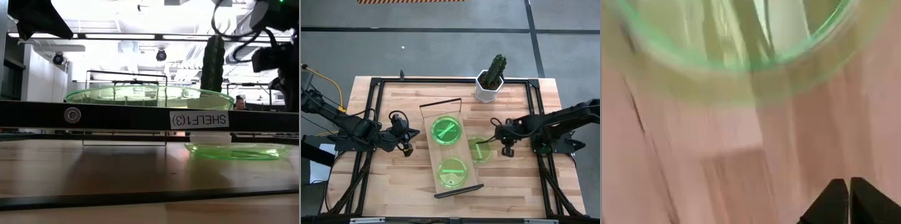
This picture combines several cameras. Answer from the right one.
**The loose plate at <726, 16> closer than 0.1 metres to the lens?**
Nope.

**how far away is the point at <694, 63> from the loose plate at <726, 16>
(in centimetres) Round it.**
Roughly 3 centimetres.

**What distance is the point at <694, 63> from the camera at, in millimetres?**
Roughly 165 millimetres.

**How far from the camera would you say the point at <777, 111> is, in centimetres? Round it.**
Roughly 16 centimetres.

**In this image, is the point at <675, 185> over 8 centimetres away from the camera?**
Yep.

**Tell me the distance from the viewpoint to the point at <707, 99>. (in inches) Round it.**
Roughly 6 inches.

